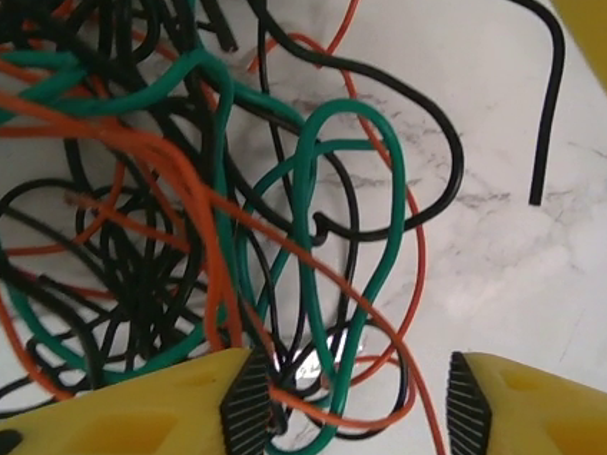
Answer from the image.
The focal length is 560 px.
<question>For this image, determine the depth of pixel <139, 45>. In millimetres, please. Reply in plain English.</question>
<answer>From the viewpoint of this photo, pixel <139, 45> is 126 millimetres away.</answer>
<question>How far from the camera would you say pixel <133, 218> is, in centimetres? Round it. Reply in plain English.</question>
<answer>Measured from the camera, pixel <133, 218> is 13 centimetres away.</answer>
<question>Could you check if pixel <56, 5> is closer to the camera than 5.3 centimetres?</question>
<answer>no</answer>
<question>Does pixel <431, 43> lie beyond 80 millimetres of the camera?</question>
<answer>yes</answer>
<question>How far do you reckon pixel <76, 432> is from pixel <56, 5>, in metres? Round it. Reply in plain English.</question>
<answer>The distance separating pixel <76, 432> and pixel <56, 5> is roughly 0.09 metres.</answer>
